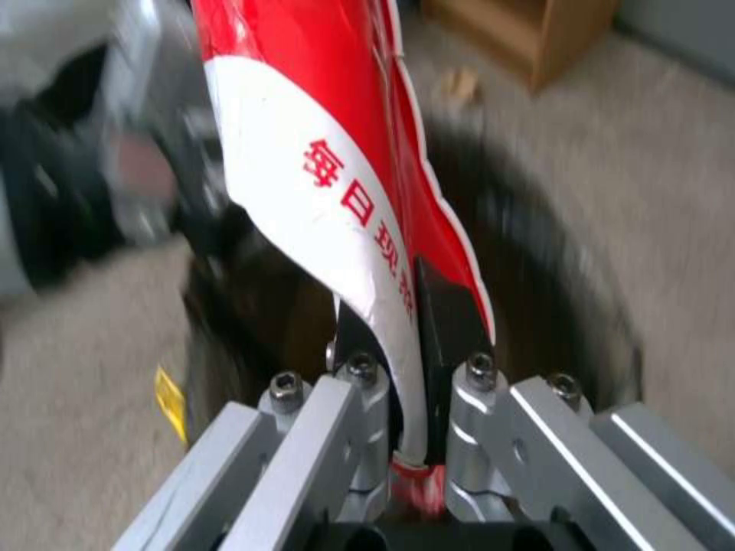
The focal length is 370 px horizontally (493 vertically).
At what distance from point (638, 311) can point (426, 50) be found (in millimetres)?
695

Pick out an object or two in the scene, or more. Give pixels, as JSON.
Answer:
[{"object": "flattened red-and-white paper cup", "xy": [344, 198]}]

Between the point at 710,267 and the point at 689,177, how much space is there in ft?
0.510

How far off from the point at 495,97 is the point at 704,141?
41.2cm

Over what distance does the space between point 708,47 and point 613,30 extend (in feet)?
0.628

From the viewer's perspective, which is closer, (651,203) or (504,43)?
(651,203)

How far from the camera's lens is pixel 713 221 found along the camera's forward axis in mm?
670

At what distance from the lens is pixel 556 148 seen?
0.797 meters

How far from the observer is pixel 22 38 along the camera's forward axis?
54.0 centimetres

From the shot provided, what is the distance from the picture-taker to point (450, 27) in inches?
40.55

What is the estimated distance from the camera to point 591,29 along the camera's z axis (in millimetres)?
923

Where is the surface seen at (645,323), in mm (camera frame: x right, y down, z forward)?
(449, 58, 612)

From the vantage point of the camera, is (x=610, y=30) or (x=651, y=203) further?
(x=610, y=30)

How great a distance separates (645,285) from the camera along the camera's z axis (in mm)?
639

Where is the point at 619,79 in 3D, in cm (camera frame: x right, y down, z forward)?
(56.8, -33.7, 85.5)

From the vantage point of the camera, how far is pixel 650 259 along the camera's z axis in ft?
2.159

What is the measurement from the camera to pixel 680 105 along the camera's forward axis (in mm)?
793

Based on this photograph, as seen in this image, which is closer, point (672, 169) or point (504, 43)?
point (672, 169)
